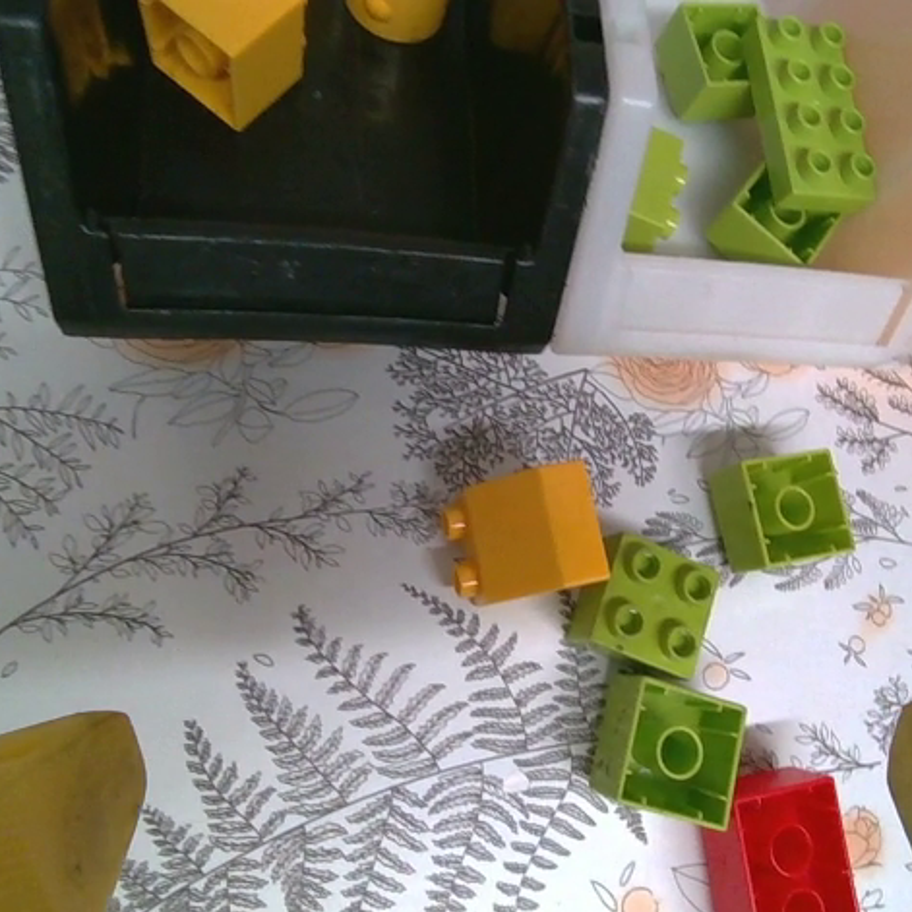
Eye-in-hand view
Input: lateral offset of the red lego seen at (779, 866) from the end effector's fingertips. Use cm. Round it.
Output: Close to 7cm to the right.
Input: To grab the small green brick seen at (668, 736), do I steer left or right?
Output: Right, judging by the image.
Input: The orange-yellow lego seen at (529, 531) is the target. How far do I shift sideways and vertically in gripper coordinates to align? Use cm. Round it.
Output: The gripper should go 1cm to the right and 3cm down.
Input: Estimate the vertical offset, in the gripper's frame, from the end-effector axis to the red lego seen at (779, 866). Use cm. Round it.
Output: The gripper's vertical error to the red lego seen at (779, 866), expressed in its own frame, is 11cm down.
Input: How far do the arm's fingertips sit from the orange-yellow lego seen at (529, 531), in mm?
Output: My estimate: 100mm.
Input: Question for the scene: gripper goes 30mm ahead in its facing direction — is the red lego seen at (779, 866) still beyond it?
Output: yes
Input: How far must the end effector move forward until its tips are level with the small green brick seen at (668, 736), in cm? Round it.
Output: Something like 8cm.
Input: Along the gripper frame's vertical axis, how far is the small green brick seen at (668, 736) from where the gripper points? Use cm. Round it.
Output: In the gripper's frame, the vertical correction needed to align with the small green brick seen at (668, 736) is 8cm down.
